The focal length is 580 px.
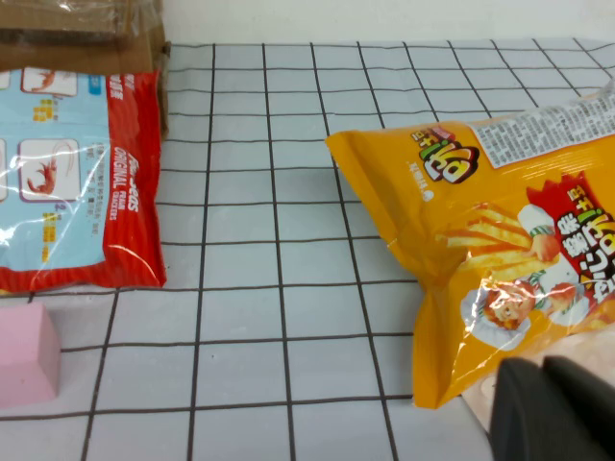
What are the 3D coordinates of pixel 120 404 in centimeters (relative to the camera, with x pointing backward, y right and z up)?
(-29.8, -9.4, -8.2)

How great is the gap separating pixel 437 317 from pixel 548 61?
0.426 metres

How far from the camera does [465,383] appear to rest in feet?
0.956

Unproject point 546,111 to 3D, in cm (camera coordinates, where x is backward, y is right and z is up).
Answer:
(-33.6, 13.8, 7.5)

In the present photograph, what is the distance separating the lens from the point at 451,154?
325 millimetres

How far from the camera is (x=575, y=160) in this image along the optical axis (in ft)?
1.049

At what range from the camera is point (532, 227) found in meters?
0.304

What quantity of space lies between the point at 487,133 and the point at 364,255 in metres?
0.110

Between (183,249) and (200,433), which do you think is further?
(183,249)

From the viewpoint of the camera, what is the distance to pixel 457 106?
0.537 metres

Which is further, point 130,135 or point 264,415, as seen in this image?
point 130,135

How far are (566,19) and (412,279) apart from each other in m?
0.440

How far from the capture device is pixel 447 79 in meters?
0.571

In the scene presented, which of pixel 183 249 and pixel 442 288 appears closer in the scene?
pixel 442 288

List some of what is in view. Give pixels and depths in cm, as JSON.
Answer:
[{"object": "orange bag", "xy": [500, 259], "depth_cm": 29.7}]

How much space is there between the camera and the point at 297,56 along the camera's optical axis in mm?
582

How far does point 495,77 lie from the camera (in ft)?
1.912

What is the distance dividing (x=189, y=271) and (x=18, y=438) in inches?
5.14
